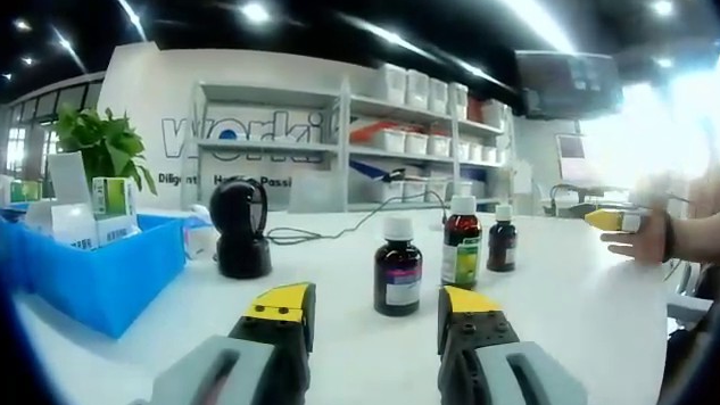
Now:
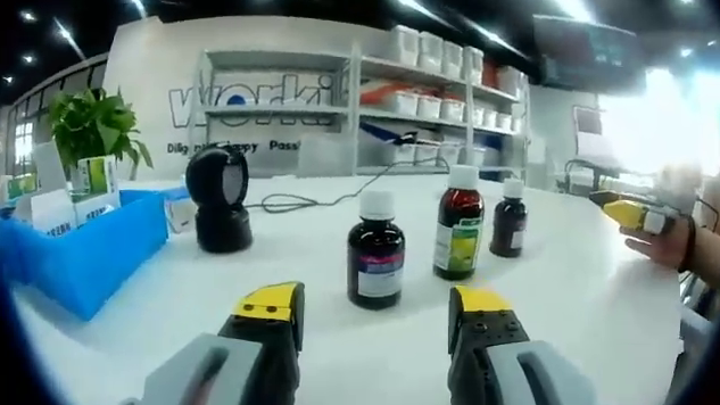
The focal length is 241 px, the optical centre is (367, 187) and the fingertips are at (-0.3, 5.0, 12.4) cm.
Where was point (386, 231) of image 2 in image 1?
[407, 250]
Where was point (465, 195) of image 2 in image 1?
[466, 219]
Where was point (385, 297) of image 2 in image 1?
[407, 305]
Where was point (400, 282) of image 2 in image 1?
[419, 292]
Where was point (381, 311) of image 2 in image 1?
[400, 319]
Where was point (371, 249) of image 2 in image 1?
[396, 264]
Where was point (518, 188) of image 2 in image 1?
[507, 212]
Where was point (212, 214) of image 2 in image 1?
[234, 242]
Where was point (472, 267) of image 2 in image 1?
[474, 279]
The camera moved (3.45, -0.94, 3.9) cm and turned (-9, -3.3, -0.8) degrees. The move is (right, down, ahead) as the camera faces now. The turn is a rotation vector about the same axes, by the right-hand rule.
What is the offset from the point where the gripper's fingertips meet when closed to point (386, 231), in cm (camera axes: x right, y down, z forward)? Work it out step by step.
In image 1: (407, 250)
Lens distortion: small
Without the rotation = (407, 250) rotated by (9, 3.3, 0.8) degrees = (419, 212)
Parallax in x = 419 - 386 = 33 px
Pixels from centre = 419 - 367 = 52 px
Depth = (focal length * move right - pixels from centre * move ahead) / parallax = (241 * 3.45 - 52 * 3.9) / 33 = (831.45 - 202.8) / 33 = 628.65 / 33 = 19.1 cm
Right of the camera = (x - centre x) * depth / focal length = (386 - 367) * 19.1 / 241 = 1.5 cm
Down from the camera = (y - centre y) * depth / focal length = (231 - 187) * 19.1 / 241 = 3.5 cm
From the fingertips = (right, down, depth) - fingertips = (1.5, 3.5, 19.1) - (-0.3, 5.0, 12.4) = (1.8, -1.5, 6.7) cm
Would the fingertips close on that exact spot? no
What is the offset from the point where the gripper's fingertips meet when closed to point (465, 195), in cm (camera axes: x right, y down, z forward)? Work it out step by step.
In image 1: (466, 219)
Lens distortion: too large to triangulate
Depth ≈ 21.5 cm
Right of the camera ≈ 9.3 cm
Down from the camera ≈ 0.7 cm
From the fingertips = (right, down, depth) - fingertips = (9.3, 0.7, 21.5) - (-0.3, 5.0, 12.4) = (9.6, -4.3, 9.1) cm
Would the fingertips close on that exact spot? no
